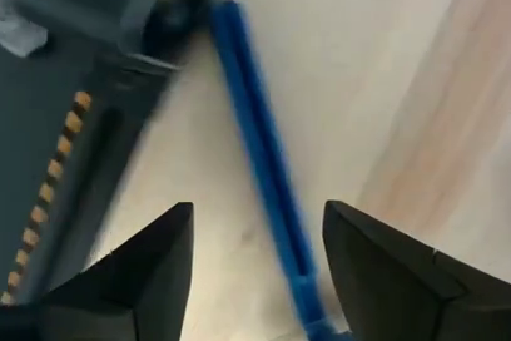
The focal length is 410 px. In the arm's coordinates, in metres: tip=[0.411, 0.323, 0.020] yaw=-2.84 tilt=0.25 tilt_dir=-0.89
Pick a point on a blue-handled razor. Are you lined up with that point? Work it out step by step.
Blue-handled razor: at (268, 201)
Spot straight below the gripper: (269, 214)
Gap right in the image: about -0.001 m
Gap up in the image: about 0.004 m
Image right, in the arm's axes = (cos(yaw), sin(yaw)) = (cos(-2.84), sin(-2.84)) = (-0.955, -0.297)
Image up, in the arm's axes = (-sin(yaw), cos(yaw)) = (0.297, -0.955)
Move = gap right * image right + gap up * image up = -0.001 * (-0.955, -0.297) + 0.004 * (0.297, -0.955) = (0.002, -0.004) m
Goal = tip + move = (0.411, 0.323) + (0.002, -0.004) = (0.413, 0.319) m
Distance to move = sqrt(0.002^2 + (-0.004)^2) = 0.004 m
Lined up (within 0.02 m)? 0.004 < 0.02, so yes
